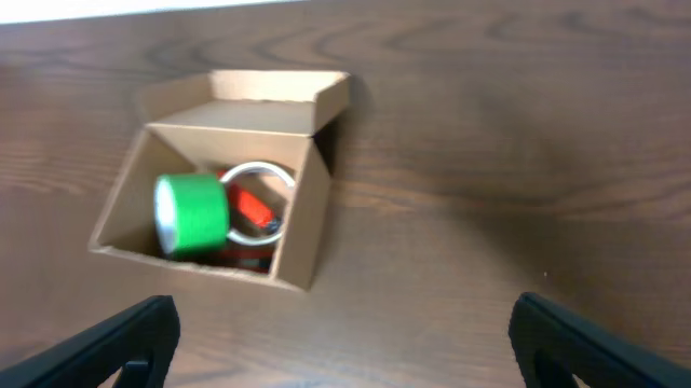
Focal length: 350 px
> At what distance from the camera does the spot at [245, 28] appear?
55.7 cm
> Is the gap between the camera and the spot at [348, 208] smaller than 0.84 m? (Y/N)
Y
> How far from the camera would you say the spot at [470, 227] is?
36.9 cm
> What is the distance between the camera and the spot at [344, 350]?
34.5 cm
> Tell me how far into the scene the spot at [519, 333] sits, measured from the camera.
9.1 cm
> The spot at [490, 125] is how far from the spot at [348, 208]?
19.5 cm
